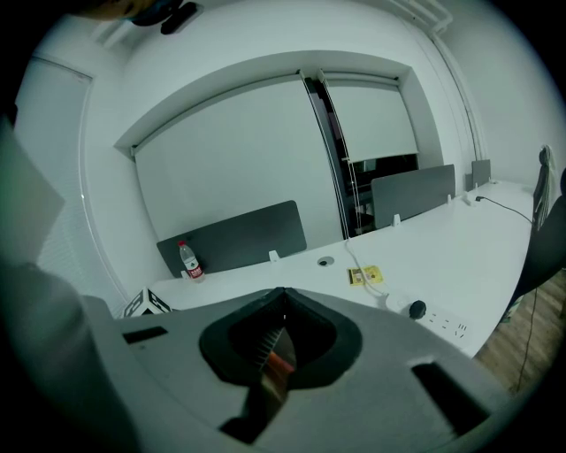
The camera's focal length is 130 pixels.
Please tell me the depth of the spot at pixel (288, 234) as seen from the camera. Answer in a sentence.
The camera is separated from the spot at pixel (288, 234) by 56.4 centimeters.
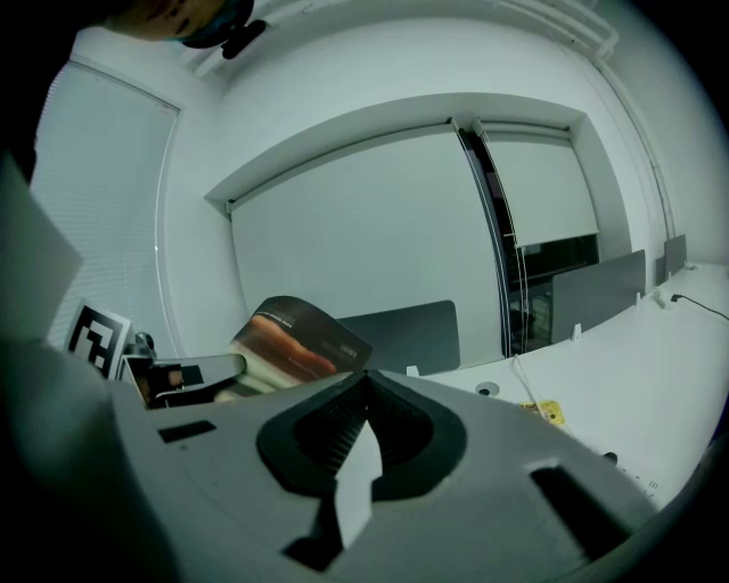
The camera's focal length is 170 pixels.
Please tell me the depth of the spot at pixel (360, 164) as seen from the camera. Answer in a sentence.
The camera is separated from the spot at pixel (360, 164) by 66.0 centimeters.
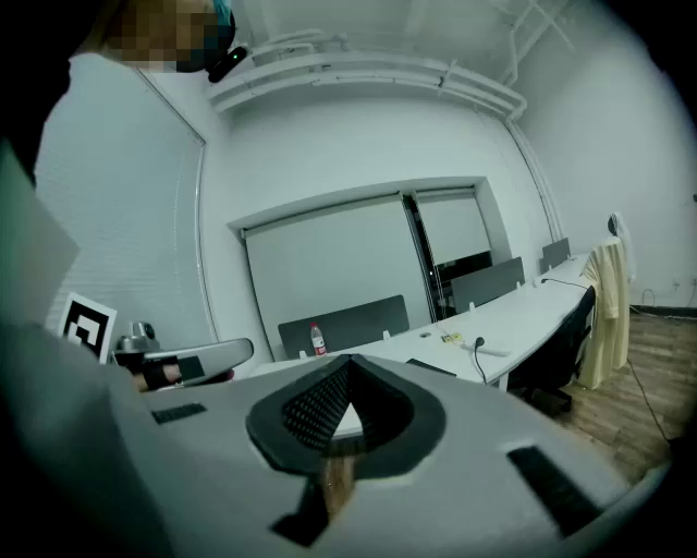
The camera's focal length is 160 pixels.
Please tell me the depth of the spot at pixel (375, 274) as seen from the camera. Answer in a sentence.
The camera is separated from the spot at pixel (375, 274) by 116.4 centimeters.
